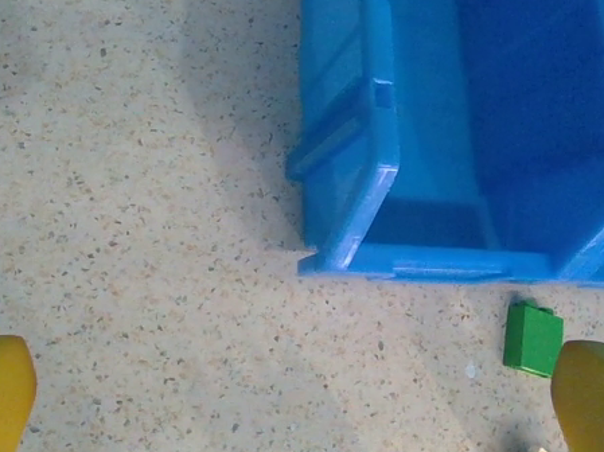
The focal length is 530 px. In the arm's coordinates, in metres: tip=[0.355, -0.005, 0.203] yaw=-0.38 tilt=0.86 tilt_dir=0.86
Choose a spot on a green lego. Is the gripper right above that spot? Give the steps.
Green lego: pixel (530, 338)
Where the gripper would land: (157, 357)
Error right in the image ≈ 0.225 m
Error up in the image ≈ 0.013 m
Image right, in the arm's axes = (cos(yaw), sin(yaw)) = (cos(-0.38), sin(-0.38)) = (0.929, -0.371)
Image up, in the arm's axes = (-sin(yaw), cos(yaw)) = (0.371, 0.929)
Move = error right · image right + error up · image up = 0.225 · (0.929, -0.371) + 0.013 · (0.371, 0.929) = (0.214, -0.071) m
Goal = tip + move = (0.355, -0.005) + (0.214, -0.071) = (0.569, -0.076) m
Length of the move = √(0.214² + (-0.071)²) = 0.225 m
Lined up (within 0.02 m)? 0.225 ≥ 0.02, so no
